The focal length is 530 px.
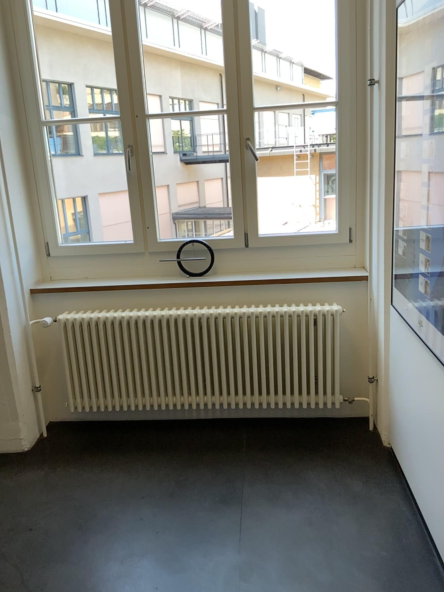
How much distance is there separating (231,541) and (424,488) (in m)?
0.82

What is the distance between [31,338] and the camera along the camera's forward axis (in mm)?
3194

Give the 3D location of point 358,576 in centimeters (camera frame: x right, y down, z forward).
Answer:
(51, 105, 203)

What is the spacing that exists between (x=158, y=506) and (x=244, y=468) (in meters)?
0.49

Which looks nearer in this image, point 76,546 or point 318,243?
point 76,546

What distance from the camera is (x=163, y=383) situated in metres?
3.13

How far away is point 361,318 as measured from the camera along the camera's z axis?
3057mm

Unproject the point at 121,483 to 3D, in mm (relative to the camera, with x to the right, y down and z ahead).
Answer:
(-504, 938, 2689)

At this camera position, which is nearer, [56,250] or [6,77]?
[6,77]

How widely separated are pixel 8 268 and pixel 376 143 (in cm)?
201

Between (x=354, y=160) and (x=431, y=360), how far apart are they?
4.60 feet

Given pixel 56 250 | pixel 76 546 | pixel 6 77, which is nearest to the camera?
pixel 76 546

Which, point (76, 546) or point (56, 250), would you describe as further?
point (56, 250)

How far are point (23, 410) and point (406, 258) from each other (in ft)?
7.28

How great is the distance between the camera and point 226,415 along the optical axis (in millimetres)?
3256

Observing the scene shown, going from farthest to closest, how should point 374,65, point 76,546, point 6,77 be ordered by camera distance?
1. point 6,77
2. point 374,65
3. point 76,546

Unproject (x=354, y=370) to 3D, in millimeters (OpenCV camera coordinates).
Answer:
(776, 440, 3151)

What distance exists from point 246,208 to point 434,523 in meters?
1.87

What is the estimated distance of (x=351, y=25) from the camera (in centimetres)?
285

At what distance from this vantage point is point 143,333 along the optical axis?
304cm

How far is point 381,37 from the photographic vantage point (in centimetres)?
239

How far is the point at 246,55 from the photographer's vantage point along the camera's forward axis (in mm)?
2914

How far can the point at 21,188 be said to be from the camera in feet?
10.1
